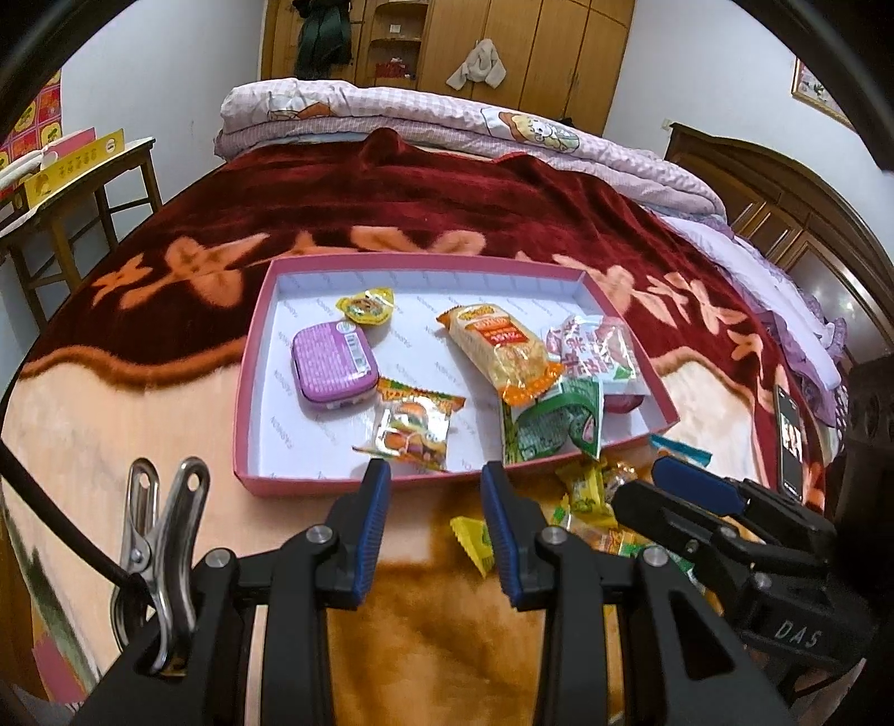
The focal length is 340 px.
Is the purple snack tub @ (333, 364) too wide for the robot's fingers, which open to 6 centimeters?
nope

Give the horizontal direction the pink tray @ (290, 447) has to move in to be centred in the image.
right

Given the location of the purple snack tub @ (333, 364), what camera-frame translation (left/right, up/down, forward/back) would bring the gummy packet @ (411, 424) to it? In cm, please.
left 4.7 centimeters, then up 3.2 centimeters, then forward 2.0 centimeters

